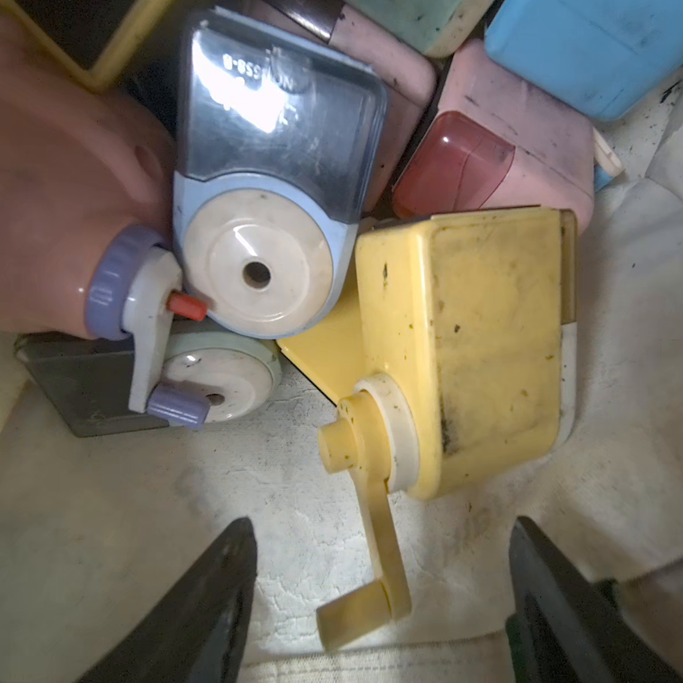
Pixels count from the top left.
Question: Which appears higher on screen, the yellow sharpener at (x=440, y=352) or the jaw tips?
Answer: The yellow sharpener at (x=440, y=352).

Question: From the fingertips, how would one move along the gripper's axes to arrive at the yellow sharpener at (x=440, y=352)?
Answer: 0.6 in to the right, 1.4 in up and 1.2 in forward.

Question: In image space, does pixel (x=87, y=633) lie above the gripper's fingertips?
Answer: No.

